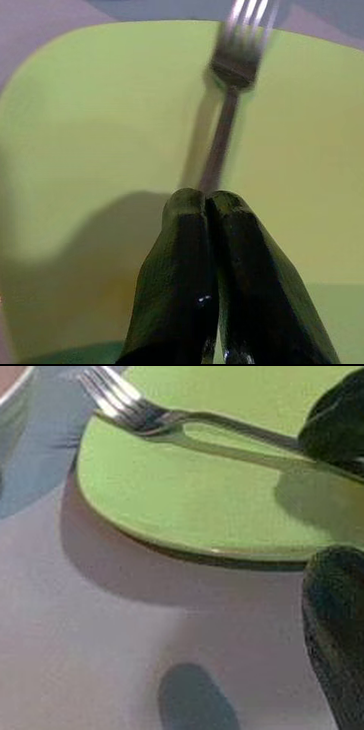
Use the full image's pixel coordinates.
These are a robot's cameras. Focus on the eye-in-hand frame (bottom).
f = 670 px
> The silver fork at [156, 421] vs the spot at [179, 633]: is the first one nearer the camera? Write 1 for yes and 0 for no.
0
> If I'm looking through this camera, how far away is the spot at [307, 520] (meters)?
About 0.267 m.
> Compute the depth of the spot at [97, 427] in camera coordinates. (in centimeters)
About 33.3 cm.
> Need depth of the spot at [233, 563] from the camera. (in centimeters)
About 26.5 cm.
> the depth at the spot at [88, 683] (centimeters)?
About 23.6 cm.
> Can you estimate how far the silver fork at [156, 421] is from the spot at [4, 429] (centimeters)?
About 8.8 cm.
